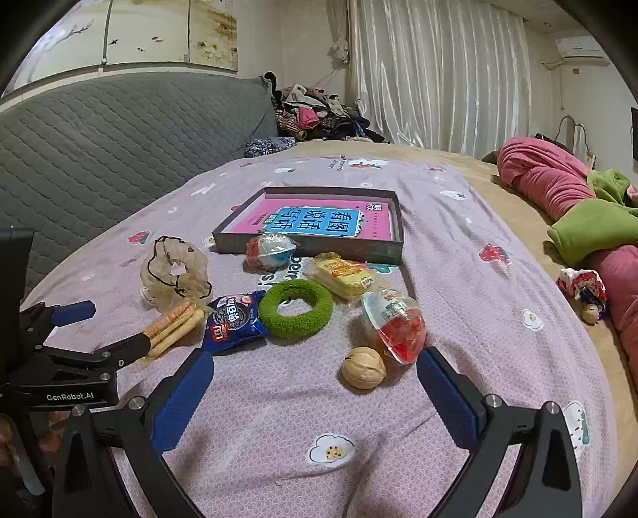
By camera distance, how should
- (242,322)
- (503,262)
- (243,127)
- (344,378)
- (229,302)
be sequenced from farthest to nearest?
(243,127)
(503,262)
(229,302)
(242,322)
(344,378)

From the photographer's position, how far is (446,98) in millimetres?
1790

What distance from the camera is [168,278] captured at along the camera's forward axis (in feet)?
0.874

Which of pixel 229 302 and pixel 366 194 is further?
pixel 366 194

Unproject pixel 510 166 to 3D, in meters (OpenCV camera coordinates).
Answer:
(0.715, -0.417, 0.622)

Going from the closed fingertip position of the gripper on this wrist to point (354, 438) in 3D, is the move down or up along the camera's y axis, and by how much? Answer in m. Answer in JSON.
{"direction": "down", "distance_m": 0.078}

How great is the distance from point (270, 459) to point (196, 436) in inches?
2.41

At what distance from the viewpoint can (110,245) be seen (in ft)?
1.351

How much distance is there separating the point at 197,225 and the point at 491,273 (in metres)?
0.548

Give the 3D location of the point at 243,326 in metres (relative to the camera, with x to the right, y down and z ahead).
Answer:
(-0.068, 0.045, 0.217)

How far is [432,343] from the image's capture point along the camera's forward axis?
7.63 inches

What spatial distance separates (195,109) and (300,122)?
3.158ft

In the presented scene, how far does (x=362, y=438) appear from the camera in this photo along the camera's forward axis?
14.7 cm

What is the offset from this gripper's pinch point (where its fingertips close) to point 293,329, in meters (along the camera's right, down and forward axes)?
(-0.022, 0.009, 0.086)

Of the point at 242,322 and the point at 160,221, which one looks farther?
the point at 160,221

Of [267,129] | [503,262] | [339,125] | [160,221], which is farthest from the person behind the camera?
[339,125]

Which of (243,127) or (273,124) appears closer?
(243,127)

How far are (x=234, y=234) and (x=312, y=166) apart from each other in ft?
1.776

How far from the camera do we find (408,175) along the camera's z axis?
0.665 metres

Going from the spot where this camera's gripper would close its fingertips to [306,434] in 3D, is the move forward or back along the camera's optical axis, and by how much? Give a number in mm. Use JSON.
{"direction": "forward", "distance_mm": 20}

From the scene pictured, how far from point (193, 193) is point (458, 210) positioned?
2.415 ft

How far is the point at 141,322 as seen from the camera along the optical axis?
24.6 centimetres

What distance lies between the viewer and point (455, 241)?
0.367 metres

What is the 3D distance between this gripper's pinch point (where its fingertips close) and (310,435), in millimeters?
78

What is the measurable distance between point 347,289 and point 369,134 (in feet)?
7.234

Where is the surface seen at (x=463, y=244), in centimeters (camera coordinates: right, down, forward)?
(24.7, -5.8, 35.6)

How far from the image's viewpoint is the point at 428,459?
0.409 ft
